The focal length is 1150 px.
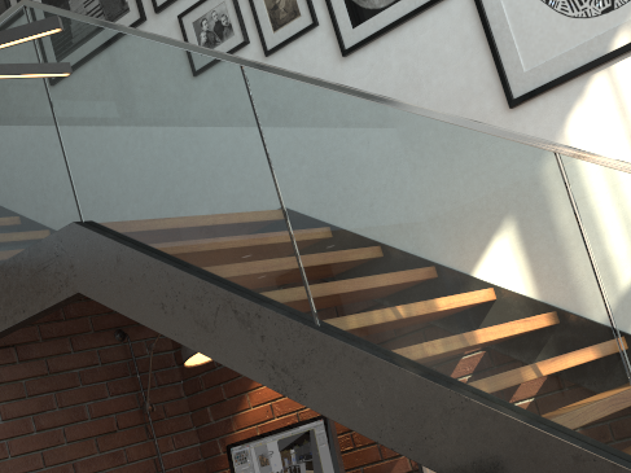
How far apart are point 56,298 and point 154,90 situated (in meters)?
1.00

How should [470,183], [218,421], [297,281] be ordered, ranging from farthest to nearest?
[218,421] > [297,281] > [470,183]

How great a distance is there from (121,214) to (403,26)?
1466 mm

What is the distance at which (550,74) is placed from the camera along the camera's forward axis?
4452 millimetres

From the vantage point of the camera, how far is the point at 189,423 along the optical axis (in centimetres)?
602

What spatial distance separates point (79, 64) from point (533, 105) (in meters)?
1.79

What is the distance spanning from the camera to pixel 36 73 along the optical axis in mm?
2590

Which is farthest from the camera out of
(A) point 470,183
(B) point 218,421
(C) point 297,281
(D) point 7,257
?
(B) point 218,421

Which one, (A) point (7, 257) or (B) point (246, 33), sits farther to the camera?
(B) point (246, 33)

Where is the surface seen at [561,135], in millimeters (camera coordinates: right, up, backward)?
(966, 397, -4453)

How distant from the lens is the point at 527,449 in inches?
128

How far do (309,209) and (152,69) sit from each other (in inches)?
36.0

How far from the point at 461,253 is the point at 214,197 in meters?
1.07

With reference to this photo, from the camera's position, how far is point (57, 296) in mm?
4695

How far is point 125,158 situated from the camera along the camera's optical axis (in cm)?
442

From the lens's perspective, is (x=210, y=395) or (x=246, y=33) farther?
(x=210, y=395)

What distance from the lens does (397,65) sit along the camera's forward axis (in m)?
4.98

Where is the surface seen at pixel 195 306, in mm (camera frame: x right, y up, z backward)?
(-428, -250, -4155)

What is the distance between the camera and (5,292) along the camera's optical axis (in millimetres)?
4933

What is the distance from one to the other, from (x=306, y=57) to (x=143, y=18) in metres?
1.15

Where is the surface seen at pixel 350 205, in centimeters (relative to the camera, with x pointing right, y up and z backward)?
(11, 10, -369)

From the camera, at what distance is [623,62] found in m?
4.25

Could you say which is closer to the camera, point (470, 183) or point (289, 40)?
point (470, 183)
